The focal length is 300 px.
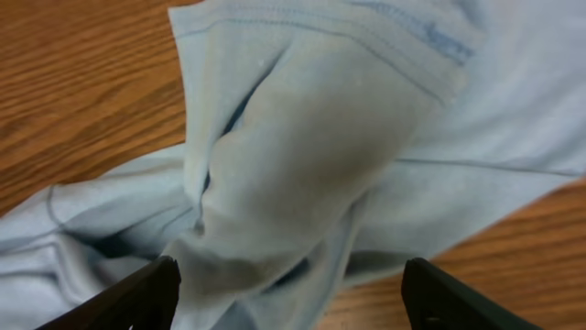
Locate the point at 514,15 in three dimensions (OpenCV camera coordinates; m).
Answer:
(0.115, -0.076, 0.151)

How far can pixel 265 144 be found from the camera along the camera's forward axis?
6.00 inches

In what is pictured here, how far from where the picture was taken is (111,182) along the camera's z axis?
0.170 m

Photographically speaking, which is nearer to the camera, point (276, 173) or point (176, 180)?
point (276, 173)

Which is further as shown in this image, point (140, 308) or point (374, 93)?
point (374, 93)

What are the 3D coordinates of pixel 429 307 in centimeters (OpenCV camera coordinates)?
(3.7, 3.8, 7.8)

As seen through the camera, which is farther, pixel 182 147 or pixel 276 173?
pixel 182 147

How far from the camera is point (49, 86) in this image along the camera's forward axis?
0.184m

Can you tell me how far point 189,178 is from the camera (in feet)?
0.562

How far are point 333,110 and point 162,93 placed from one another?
10.2cm

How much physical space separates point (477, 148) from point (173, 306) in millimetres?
161

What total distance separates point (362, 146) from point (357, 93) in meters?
0.028

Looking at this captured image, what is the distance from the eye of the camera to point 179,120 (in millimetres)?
176

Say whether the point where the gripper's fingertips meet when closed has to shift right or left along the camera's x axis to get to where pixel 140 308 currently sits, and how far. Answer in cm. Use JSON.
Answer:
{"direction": "left", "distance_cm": 3.6}

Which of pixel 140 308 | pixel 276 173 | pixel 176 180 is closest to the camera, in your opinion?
pixel 140 308

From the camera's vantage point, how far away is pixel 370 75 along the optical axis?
0.515 feet

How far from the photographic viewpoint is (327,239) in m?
0.157

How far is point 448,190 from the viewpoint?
16.1 cm

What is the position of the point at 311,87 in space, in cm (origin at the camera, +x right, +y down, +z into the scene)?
(1.1, -4.0, 15.6)

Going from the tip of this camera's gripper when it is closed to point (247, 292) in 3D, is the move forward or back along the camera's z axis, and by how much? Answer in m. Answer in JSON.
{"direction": "forward", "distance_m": 0.053}

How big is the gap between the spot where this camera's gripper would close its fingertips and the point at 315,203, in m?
0.062

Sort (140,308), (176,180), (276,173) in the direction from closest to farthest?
(140,308) → (276,173) → (176,180)

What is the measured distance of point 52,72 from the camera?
7.19 inches

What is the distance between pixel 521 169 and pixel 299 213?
121mm

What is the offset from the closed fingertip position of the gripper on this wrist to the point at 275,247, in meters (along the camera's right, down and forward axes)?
(-0.007, 0.008, 0.056)

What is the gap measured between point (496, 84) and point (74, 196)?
23.8cm

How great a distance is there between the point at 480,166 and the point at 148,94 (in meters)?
0.193
